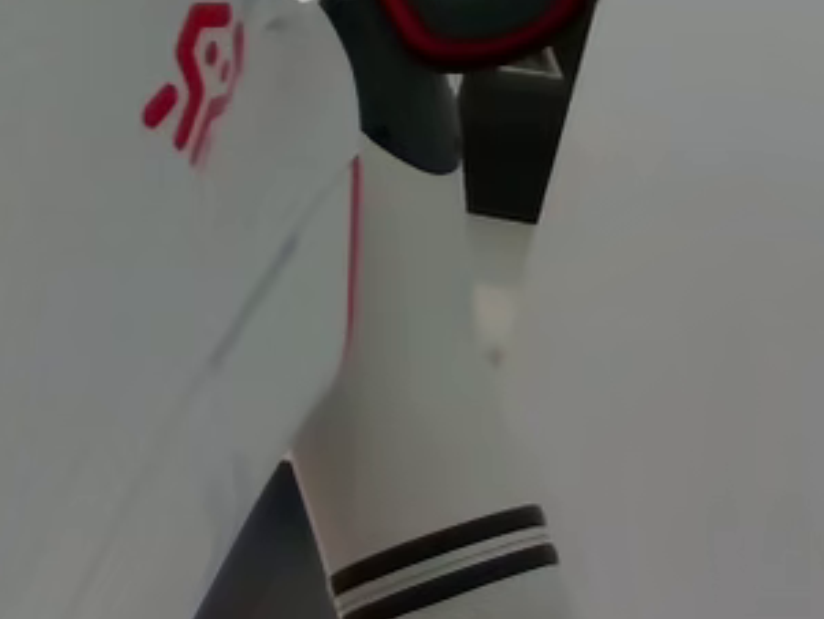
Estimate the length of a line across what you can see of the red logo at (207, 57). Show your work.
Actual size ~ 2.5 cm
Edges: (172, 137), (230, 9)
Size in the image = sqrt((230 - 172)**2 + (137 - 9)**2) = 141 px
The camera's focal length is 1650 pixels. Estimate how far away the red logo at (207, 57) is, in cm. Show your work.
Distance = focal length * actual size / size in the image = 1650 * 2.5 / 141 = 29.3 cm
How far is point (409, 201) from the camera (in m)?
0.465
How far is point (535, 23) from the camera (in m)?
0.340
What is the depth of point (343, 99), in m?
0.387
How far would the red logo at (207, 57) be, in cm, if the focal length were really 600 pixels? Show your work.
Distance = focal length * actual size / size in the image = 600 * 2.5 / 141 = 10.6 cm
